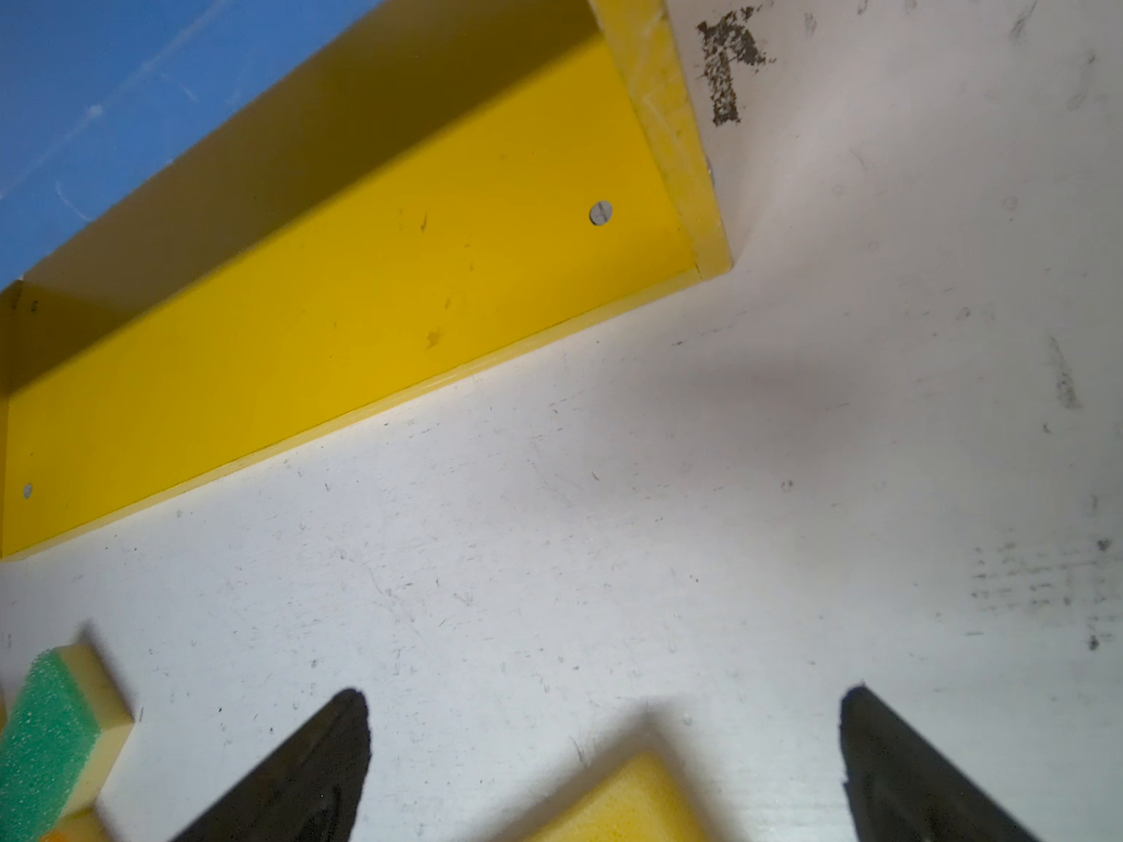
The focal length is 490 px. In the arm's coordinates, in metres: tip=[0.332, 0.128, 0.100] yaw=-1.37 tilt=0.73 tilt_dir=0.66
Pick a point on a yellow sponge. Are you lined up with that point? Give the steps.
Yellow sponge: at (629, 832)
Going straight down, the gripper lands at: (695, 624)
Error right in the image ≈ -0.018 m
Error up in the image ≈ -0.055 m
Image right, in the arm's axes = (cos(yaw), sin(yaw)) = (cos(-1.37), sin(-1.37)) = (0.199, -0.980)
Image up, in the arm's axes = (-sin(yaw), cos(yaw)) = (0.980, 0.199)
Move = error right · image right + error up · image up = -0.018 · (0.199, -0.980) + (-0.055) · (0.980, 0.199) = (-0.057, 0.007) m
Target = tip + move = (0.332, 0.128) + (-0.057, 0.007) = (0.275, 0.135) m
Distance to move = √((-0.057)² + 0.007²) = 0.057 m
Lined up (within 0.02 m)? 0.057 ≥ 0.02, so no
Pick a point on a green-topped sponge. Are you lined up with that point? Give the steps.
Green-topped sponge: at (69, 720)
Going straight down, the gripper lands at: (695, 624)
Error right in the image ≈ -0.344 m
Error up in the image ≈ -0.064 m
Image right, in the arm's axes = (cos(yaw), sin(yaw)) = (cos(-1.37), sin(-1.37)) = (0.199, -0.980)
Image up, in the arm's axes = (-sin(yaw), cos(yaw)) = (0.980, 0.199)
Move = error right · image right + error up · image up = -0.344 · (0.199, -0.980) + (-0.064) · (0.980, 0.199) = (-0.131, 0.324) m
Target = tip + move = (0.332, 0.128) + (-0.131, 0.324) = (0.201, 0.452) m
Distance to move = √((-0.131)² + 0.324²) = 0.349 m
Lined up (within 0.02 m)? 0.349 ≥ 0.02, so no
